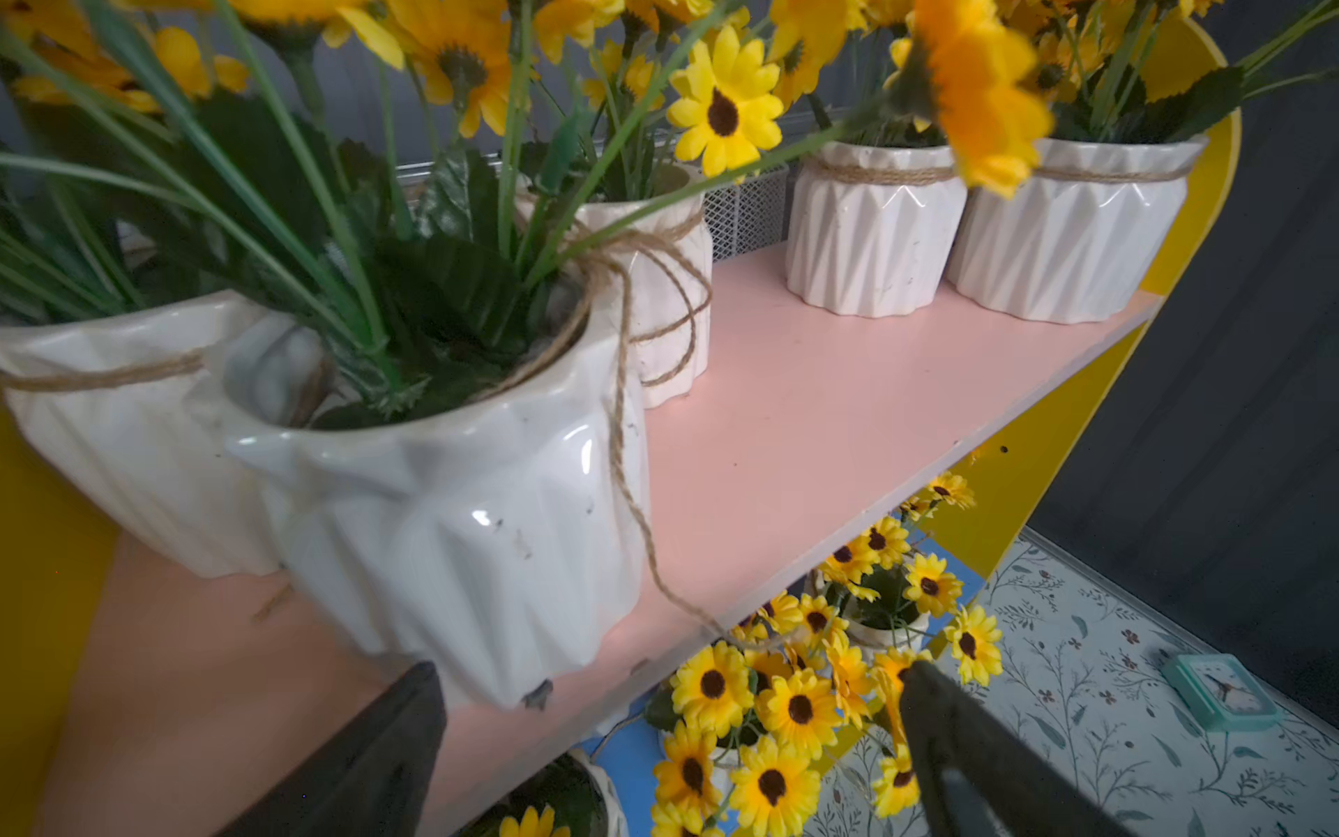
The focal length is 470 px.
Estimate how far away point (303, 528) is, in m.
0.09
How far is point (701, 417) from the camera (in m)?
0.20
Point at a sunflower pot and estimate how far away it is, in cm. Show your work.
Pixel: (876, 210)
Edges: (791, 220), (953, 237)
Size in the image = √((953 - 791)² + (237 - 220)²) = 163 px
Real size ≈ 8.4 cm
Depth = focal length × real size / size in the image = 470 × 8.4 / 163 = 24.2 cm
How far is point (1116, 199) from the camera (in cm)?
21.9
